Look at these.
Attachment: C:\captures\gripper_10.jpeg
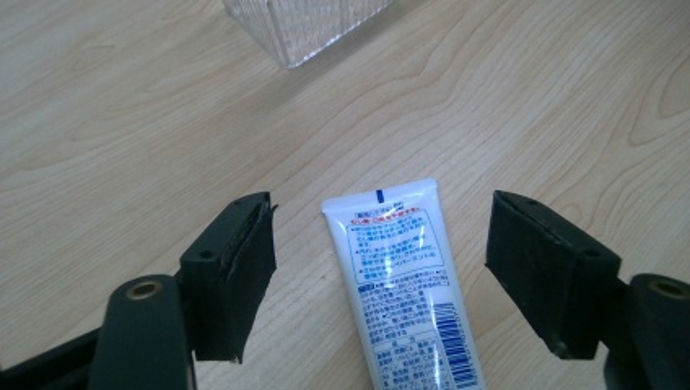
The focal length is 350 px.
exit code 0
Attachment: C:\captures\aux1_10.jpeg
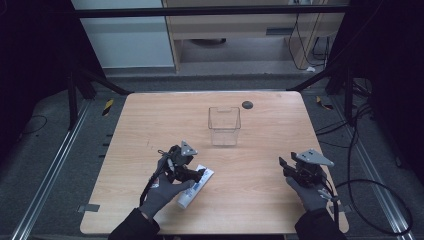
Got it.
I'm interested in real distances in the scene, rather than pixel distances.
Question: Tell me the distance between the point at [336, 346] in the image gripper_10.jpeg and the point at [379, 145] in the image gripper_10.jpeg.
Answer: 11.1 cm

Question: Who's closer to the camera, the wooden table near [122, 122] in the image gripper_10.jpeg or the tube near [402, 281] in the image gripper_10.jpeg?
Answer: the tube

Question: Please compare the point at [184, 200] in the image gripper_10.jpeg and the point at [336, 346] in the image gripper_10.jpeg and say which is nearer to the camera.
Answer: the point at [336, 346] in the image gripper_10.jpeg

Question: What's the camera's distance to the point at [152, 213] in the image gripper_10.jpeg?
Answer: 19.6 cm

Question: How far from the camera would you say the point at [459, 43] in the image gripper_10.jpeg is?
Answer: 23.0 cm

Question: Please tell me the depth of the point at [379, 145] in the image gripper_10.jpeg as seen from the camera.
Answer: 20.5 cm

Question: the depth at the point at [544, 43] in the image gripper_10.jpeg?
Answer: 22.7 cm

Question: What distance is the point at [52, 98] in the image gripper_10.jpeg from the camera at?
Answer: 22.9 cm

